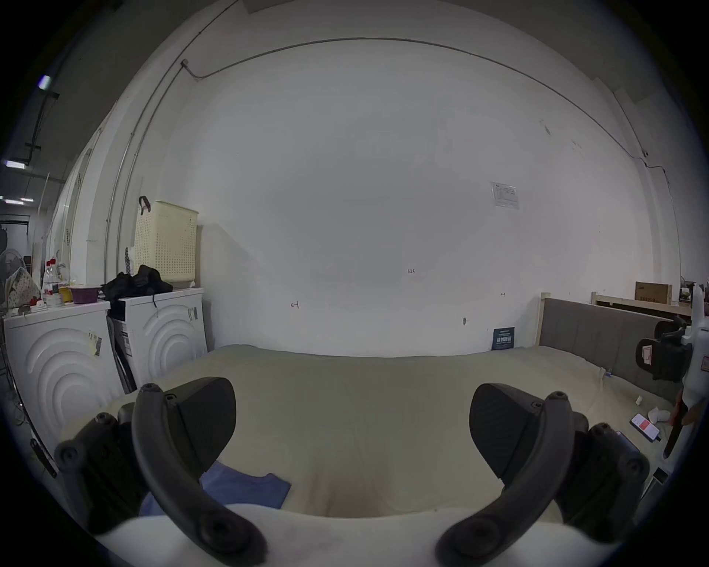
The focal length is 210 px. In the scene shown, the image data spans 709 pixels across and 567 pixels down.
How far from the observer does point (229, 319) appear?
3.902 ft

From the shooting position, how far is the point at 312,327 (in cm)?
115.6

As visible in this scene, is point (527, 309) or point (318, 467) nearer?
point (318, 467)

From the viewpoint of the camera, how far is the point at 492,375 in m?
0.752

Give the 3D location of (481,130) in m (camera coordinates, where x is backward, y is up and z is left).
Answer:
(-1.030, 1.082, -0.887)

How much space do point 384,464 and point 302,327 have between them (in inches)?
35.13

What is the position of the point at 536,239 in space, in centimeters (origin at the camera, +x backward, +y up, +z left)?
(-105.9, 30.8, -123.9)

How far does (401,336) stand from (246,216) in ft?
3.842

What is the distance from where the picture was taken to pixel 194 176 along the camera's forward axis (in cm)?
114.0

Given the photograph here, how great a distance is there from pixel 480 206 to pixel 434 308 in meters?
0.686

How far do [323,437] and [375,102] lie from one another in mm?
1754

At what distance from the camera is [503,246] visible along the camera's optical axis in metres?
1.078

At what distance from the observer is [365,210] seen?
1106 millimetres

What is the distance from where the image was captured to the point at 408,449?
1.352ft

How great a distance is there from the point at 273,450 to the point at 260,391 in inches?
12.27

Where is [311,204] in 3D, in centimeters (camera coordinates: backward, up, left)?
(-111.9, 45.5, 24.9)

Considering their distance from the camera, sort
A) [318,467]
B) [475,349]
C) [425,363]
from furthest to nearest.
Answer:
[475,349], [425,363], [318,467]

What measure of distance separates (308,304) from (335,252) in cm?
32.7

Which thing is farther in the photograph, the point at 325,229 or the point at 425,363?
the point at 325,229

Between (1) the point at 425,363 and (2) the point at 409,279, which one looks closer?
(1) the point at 425,363

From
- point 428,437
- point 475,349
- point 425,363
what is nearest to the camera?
point 428,437

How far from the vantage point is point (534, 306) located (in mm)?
1079

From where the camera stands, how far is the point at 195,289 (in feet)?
3.304
